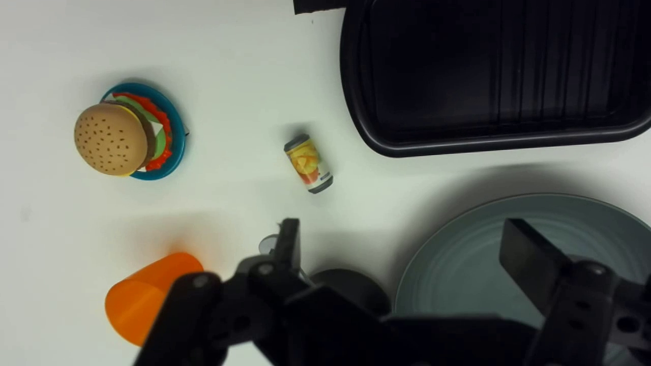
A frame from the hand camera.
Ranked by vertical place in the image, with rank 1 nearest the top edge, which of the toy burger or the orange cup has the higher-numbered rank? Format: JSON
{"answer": "the orange cup"}
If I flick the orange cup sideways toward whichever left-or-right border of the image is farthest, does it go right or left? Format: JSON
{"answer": "right"}
